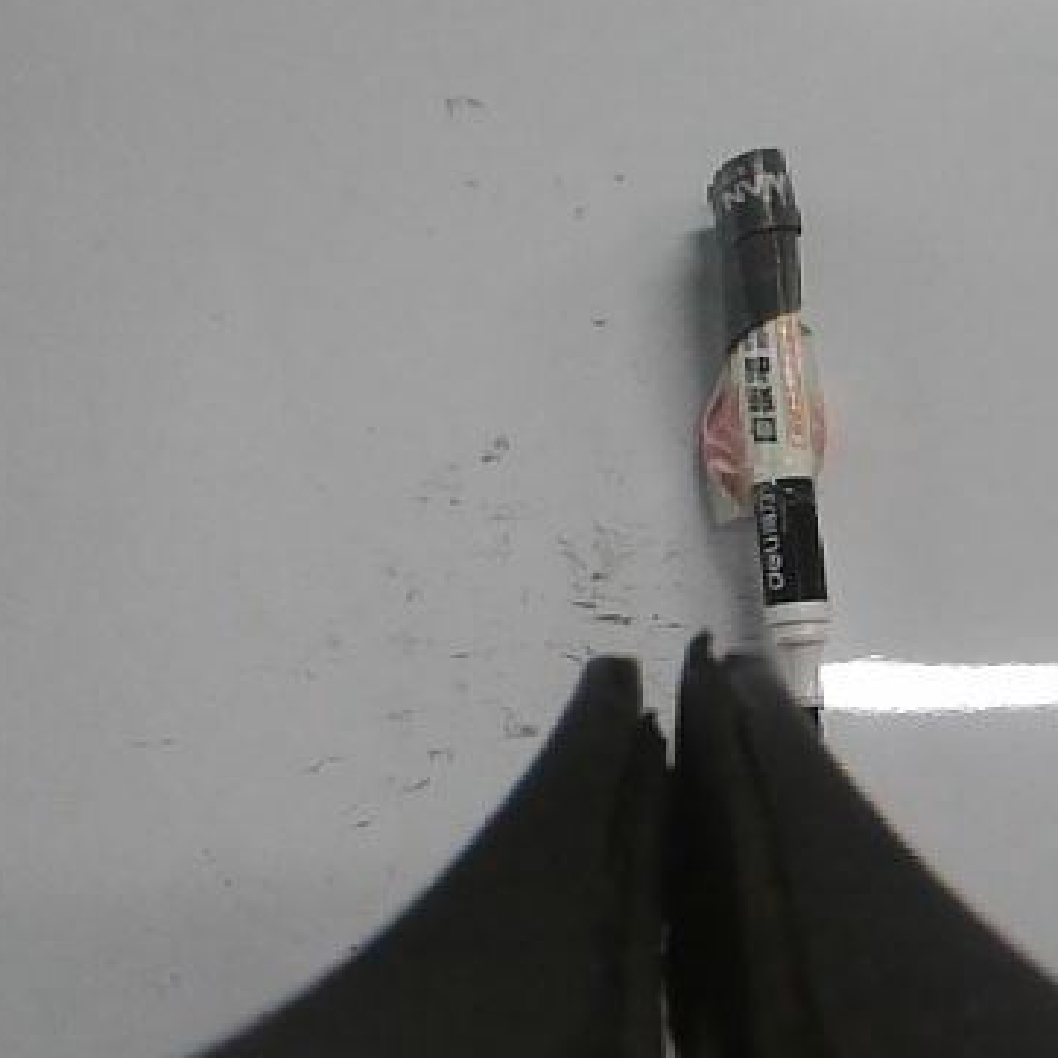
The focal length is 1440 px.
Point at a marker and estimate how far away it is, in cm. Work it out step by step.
Position in the image: (764, 425)
Opposite edges: (756, 150), (770, 632)
Apparent span = √((770 − 756)² + (632 − 150)²) = 482 px
Actual span ≈ 11.1 cm
Depth = focal length × actual span ÷ apparent span = 1440 × 11.1 ÷ 482 = 33.2 cm
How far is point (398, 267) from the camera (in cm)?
36.0
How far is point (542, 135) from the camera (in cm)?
36.8
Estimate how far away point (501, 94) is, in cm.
37.0
